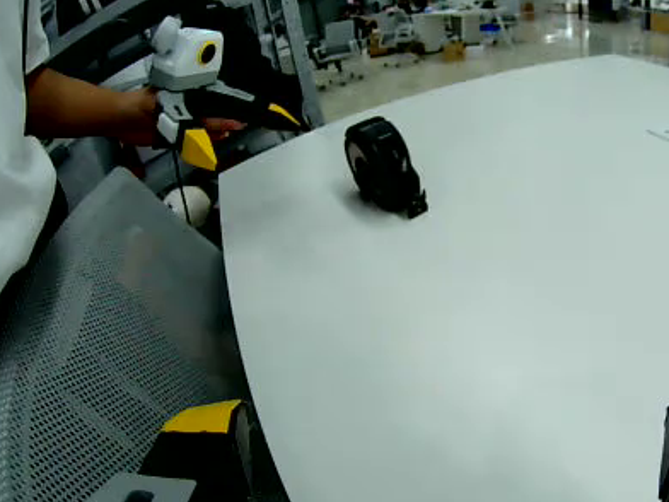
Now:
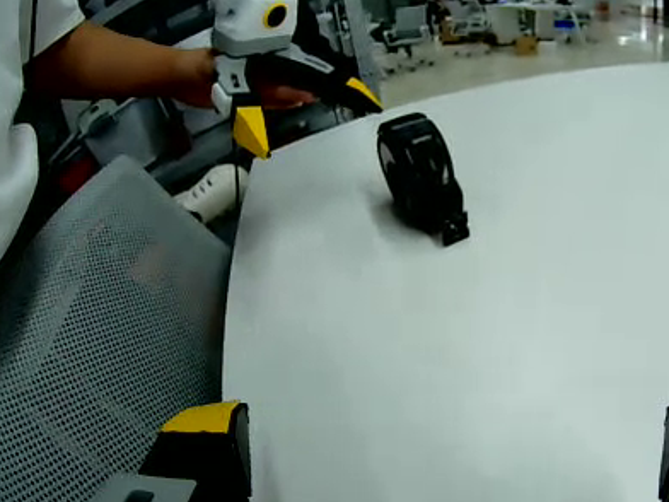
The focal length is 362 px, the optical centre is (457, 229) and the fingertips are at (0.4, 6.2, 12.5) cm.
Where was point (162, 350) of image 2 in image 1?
[174, 339]
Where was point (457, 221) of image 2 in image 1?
[418, 198]
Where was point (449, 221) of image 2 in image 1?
[412, 199]
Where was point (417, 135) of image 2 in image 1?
[381, 133]
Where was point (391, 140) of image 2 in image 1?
[360, 139]
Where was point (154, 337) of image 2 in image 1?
[164, 327]
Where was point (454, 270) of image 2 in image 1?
[421, 249]
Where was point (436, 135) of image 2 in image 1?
[395, 133]
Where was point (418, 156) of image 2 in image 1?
[384, 149]
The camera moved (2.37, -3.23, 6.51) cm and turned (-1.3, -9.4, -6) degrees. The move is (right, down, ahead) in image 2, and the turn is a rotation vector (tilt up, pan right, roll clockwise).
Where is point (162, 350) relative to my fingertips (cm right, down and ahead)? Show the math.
Same point in image 1: (174, 339)
Lens distortion: too large to triangulate
Depth: about 18.6 cm
Right of the camera: about -21.2 cm
Down from the camera: about 8.8 cm
From the fingertips = (right, down, depth) - fingertips = (-21.2, 8.8, 18.6) - (0.4, 6.2, 12.5) = (-21.6, 2.6, 6.1) cm
Between the fingers? no
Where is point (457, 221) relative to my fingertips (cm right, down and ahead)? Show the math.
Same point in image 1: (418, 198)
Lens distortion: small
Corrected for the turn = (418, 198) rotated by (1.3, 9.4, 6) degrees = (481, 189)
Shift in y = 189 - 221 = -32 px
Pixels from centre = 189 - 229 = -40 px
Depth = (focal length * move down - pixels from centre * move ahead) / shift = (362 * (-3.23) - (-40) * 6.51) / (-32) = (-1169.26 - (-260.4)) / (-32) = -908.86 / (-32) = 28.4 cm
Right of the camera = (x - centre x) * depth / focal length = (457 - 457) * 28.4 / 362 = 0.0 cm
Down from the camera = (y - centre y) * depth / focal length = (221 - 229) * 28.4 / 362 = -0.6 cm
From the fingertips = (right, down, depth) - fingertips = (0.0, -0.6, 28.4) - (0.4, 6.2, 12.5) = (-0.4, -6.8, 15.9) cm
Between the fingers? no
